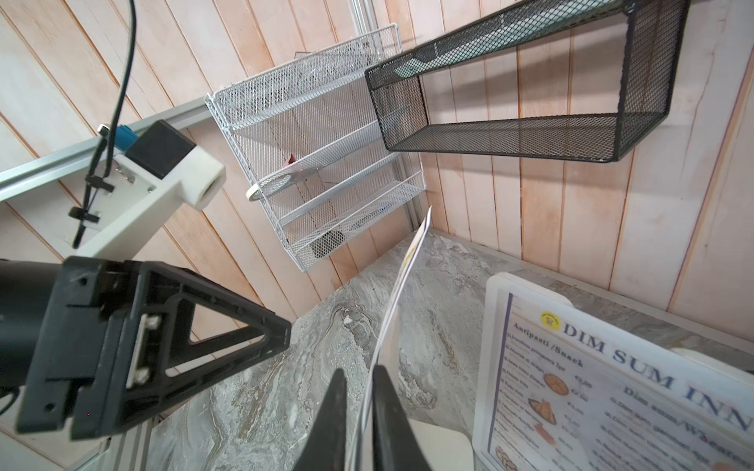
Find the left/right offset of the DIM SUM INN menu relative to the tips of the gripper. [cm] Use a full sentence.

The left-right offset of the DIM SUM INN menu with respect to the end effector is 15.9 centimeters right.

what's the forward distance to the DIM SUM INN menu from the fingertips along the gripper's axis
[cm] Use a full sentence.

To be level with the DIM SUM INN menu, the gripper must still advance 5.5 centimeters.

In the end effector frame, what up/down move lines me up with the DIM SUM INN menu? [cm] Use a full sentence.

In the end effector frame, the vertical misalignment between the approach axis and the DIM SUM INN menu is 9.2 centimeters down.

